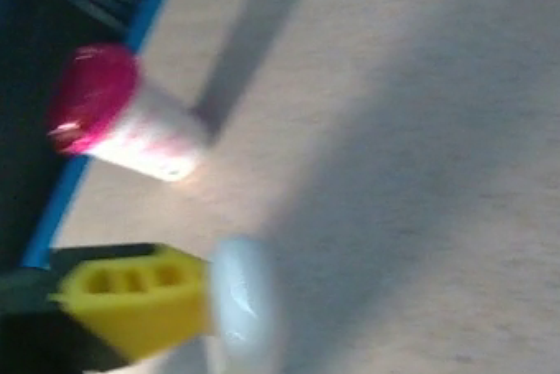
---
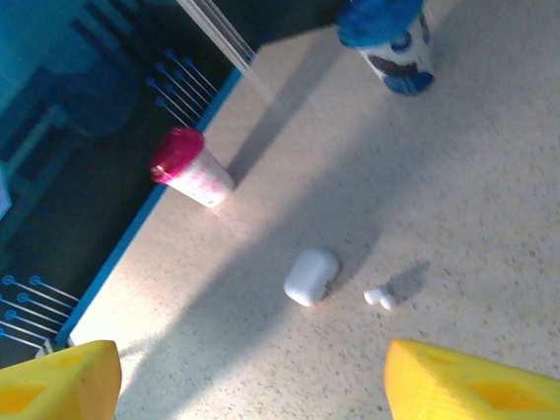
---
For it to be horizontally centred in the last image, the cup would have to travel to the right.
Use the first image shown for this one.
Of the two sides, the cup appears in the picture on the left.
